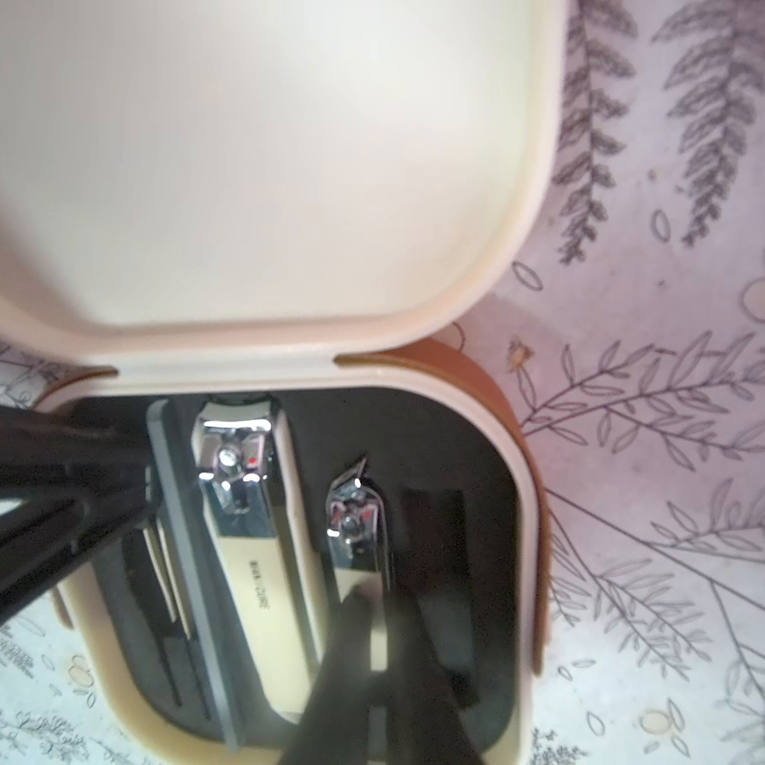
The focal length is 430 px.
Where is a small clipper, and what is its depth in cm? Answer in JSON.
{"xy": [241, 437], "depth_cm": 8.4}
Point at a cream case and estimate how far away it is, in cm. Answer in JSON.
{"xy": [212, 197], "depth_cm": 7.0}
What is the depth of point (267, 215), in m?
0.071
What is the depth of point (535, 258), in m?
0.079
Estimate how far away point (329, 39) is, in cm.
6.2
